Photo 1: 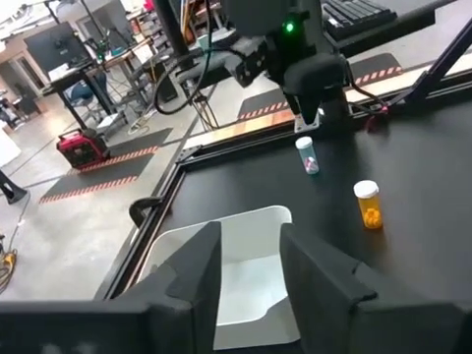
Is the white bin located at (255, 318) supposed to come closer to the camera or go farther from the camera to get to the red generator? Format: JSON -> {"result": "farther"}
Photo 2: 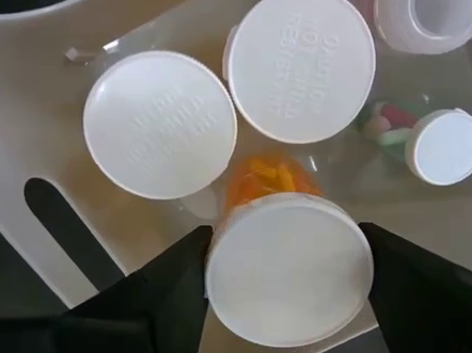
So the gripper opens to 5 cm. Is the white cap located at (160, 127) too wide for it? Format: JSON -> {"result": false}
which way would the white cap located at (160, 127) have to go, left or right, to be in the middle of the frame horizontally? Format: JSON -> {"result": "right"}
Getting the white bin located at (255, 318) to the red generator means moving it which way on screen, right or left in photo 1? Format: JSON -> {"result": "left"}
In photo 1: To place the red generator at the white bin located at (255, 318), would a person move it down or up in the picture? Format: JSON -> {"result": "down"}
